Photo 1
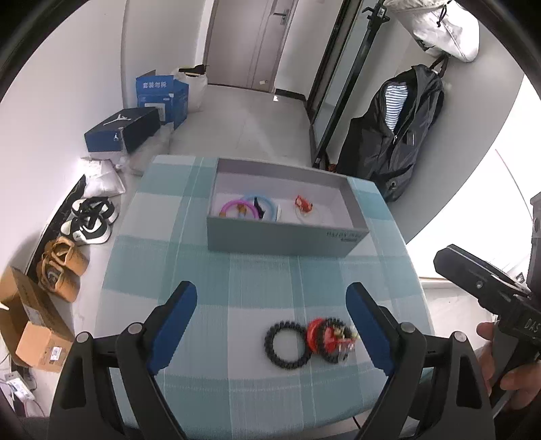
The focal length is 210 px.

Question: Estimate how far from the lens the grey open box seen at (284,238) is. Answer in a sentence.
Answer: The depth is 22 cm.

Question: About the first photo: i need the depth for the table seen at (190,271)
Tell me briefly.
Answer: Somewhere near 21 cm.

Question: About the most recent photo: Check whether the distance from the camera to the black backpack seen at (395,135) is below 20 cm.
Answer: No.

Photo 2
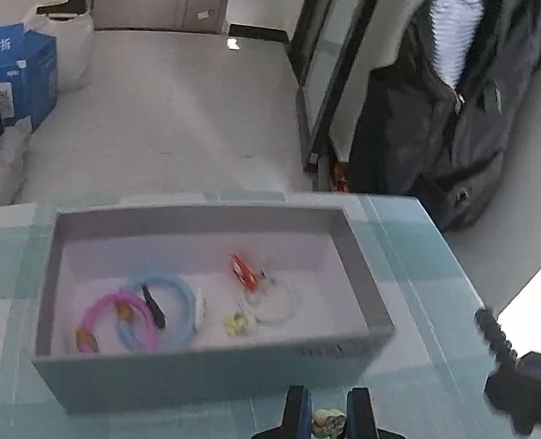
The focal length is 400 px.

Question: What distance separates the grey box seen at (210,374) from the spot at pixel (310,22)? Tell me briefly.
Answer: roughly 204 cm

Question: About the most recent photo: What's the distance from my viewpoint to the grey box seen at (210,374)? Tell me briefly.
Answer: Close to 18 cm.

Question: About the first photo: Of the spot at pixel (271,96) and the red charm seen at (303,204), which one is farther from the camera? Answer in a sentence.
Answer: The spot at pixel (271,96) sits farther back.

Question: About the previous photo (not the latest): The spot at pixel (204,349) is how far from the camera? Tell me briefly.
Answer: Looks like 17 cm.

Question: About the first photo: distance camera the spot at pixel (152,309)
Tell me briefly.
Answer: Roughly 17 cm from the viewpoint.

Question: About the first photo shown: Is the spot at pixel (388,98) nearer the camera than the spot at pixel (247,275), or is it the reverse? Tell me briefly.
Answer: The spot at pixel (247,275), I think.

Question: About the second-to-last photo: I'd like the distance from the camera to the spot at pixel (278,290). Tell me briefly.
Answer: Close to 22 cm.

